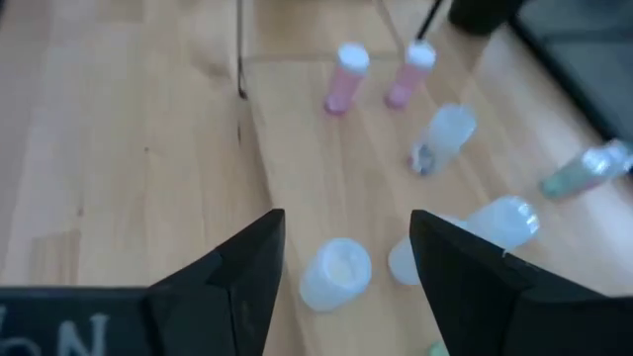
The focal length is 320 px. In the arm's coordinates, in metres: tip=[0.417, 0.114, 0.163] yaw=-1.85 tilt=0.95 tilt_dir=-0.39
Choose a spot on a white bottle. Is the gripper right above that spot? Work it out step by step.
White bottle: pixel (334, 272)
Spot straight below the gripper: (302, 308)
Error right in the picture ≈ 0.011 m
Error up in the picture ≈ 0.008 m
Picture right, in the arm's axes = (cos(yaw), sin(yaw)) = (cos(-1.85), sin(-1.85)) = (-0.276, -0.961)
Picture up, in the arm's axes = (-sin(yaw), cos(yaw)) = (0.961, -0.276)
Move = error right · picture right + error up · picture up = 0.011 · (-0.276, -0.961) + 0.008 · (0.961, -0.276) = (0.005, -0.013) m
Goal = tip + move = (0.417, 0.114) + (0.005, -0.013) = (0.422, 0.101) m
Distance to move = √(0.005² + (-0.013)²) = 0.014 m
Lined up (within 0.02 m)? 0.014 < 0.02, so yes
